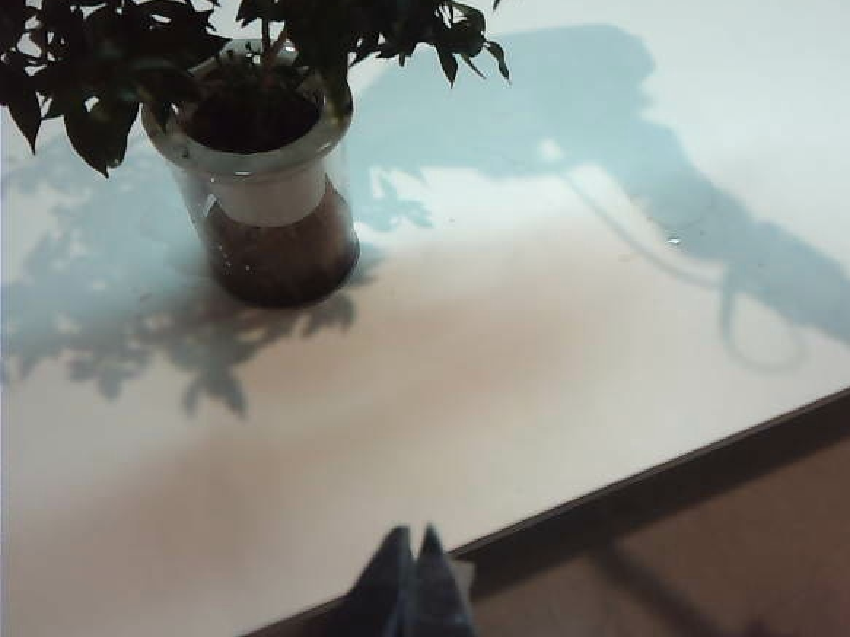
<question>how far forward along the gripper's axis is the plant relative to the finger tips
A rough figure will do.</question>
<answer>0.19 m</answer>
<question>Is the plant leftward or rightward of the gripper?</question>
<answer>left</answer>
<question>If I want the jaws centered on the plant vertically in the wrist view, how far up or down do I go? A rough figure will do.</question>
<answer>0.04 m up</answer>
